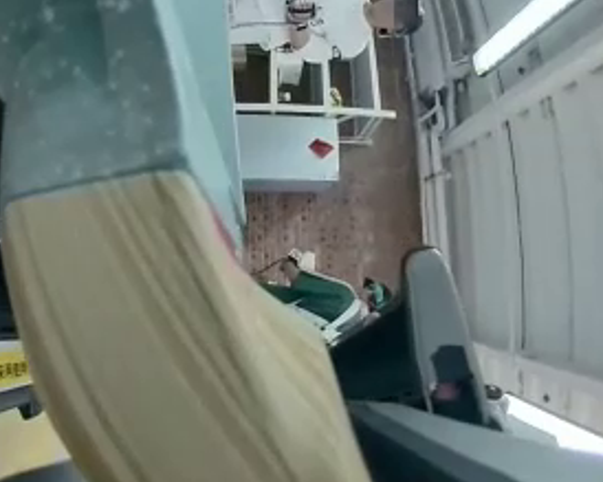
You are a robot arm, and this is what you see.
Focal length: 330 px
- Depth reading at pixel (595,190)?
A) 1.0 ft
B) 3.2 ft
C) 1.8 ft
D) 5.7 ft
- D
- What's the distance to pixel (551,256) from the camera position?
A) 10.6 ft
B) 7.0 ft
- B
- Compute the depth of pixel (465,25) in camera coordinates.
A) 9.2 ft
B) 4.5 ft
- A
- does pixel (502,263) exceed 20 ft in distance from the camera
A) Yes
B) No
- B
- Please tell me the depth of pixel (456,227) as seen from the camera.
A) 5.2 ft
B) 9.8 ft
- B
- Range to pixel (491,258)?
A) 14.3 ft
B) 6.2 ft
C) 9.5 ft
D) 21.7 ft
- C
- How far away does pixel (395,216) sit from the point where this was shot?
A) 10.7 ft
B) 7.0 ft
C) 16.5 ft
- A
